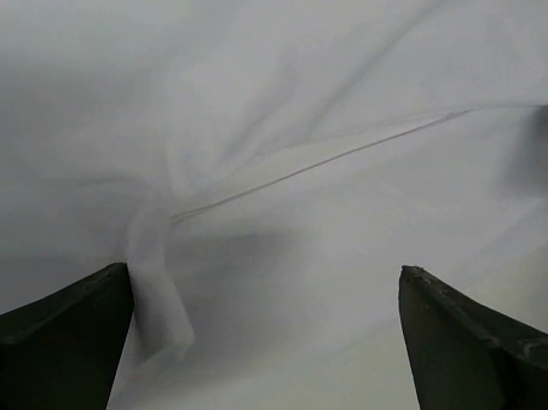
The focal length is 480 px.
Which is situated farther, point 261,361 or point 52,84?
point 261,361

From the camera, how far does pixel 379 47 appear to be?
21.1cm

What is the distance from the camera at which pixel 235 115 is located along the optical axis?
19.0cm

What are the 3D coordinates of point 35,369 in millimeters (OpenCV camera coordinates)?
(-47, 32, 92)

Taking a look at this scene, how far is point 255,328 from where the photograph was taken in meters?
0.231

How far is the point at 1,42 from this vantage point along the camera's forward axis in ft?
0.480

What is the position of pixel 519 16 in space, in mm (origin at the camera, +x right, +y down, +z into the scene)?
(127, -98, 246)

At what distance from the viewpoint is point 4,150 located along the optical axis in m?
0.156

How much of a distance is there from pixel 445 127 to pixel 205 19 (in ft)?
0.456

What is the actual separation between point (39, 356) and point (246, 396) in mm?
168

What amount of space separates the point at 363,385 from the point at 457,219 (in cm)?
11.6

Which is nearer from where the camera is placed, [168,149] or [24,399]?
[24,399]

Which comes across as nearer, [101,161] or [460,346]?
[460,346]

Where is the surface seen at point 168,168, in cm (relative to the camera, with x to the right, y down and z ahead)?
(-4.0, -1.4, 18.4)

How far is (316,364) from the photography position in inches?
10.25

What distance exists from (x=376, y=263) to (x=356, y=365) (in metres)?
0.068

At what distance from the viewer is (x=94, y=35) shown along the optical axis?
0.516ft

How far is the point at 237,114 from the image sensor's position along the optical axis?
0.623ft

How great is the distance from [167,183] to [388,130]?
11.0cm

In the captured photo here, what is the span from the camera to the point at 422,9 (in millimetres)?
215

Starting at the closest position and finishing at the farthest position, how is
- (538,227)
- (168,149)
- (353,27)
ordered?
1. (168,149)
2. (353,27)
3. (538,227)

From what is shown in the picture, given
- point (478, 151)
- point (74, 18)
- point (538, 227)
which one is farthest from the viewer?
point (538, 227)

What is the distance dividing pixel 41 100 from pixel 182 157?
5.2 cm
